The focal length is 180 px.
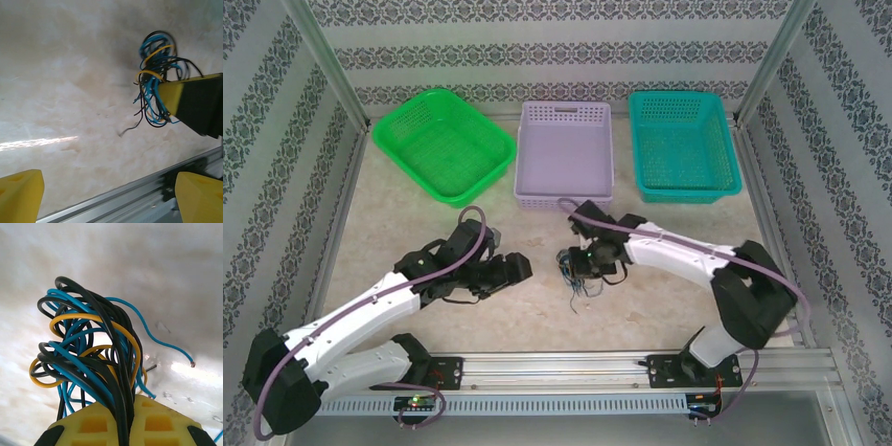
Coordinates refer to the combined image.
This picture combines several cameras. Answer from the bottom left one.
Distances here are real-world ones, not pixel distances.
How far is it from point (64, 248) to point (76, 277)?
2.1cm

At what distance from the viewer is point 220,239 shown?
3.75 inches

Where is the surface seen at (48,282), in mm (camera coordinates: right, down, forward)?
(-49, -41, 148)

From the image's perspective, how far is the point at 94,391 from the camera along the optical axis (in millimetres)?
67

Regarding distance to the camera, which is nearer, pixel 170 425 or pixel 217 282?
pixel 170 425

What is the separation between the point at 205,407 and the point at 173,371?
0.117 feet

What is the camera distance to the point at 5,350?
0.193 meters

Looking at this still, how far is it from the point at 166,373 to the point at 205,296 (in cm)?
5.9

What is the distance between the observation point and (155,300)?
0.118 m

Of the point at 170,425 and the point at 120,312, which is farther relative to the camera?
the point at 120,312

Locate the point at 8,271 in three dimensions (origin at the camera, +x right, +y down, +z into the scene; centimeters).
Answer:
(-8.7, -5.3, 16.1)

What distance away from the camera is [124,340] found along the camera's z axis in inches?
3.25

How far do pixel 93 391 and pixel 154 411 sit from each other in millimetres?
26

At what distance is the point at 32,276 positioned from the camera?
0.152 m

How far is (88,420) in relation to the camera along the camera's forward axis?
0.231 feet

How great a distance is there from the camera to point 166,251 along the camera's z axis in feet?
0.353

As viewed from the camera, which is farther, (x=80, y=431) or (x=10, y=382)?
(x=10, y=382)

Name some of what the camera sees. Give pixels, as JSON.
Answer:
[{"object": "cables", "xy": [93, 358]}]
